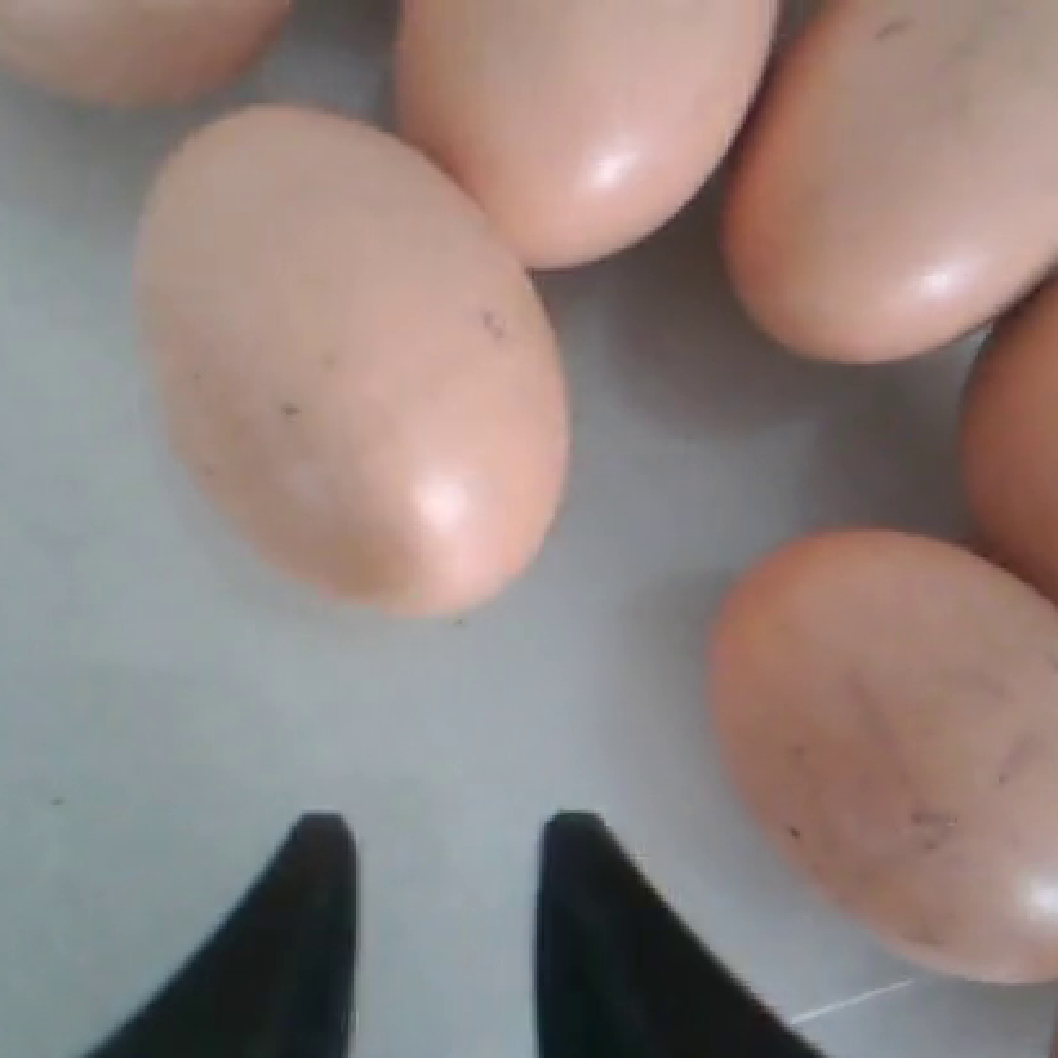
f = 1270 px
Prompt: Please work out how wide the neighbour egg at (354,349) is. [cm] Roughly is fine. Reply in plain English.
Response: The span of the neighbour egg at (354,349) from edge to edge is 4 cm.

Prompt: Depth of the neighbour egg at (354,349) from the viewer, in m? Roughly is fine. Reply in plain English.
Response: Relative to the camera, the neighbour egg at (354,349) sits at a depth of 0.12 m.

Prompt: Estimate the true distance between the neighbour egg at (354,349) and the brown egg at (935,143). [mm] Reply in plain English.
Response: The vector from the neighbour egg at (354,349) to the brown egg at (935,143) has a length of 67 mm.

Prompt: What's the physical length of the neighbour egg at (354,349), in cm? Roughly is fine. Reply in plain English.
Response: The estimate for the length of the neighbour egg at (354,349) is 5 cm.

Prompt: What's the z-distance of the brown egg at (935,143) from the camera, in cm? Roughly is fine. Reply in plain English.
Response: The distance between the lens and the brown egg at (935,143) is 14 cm.

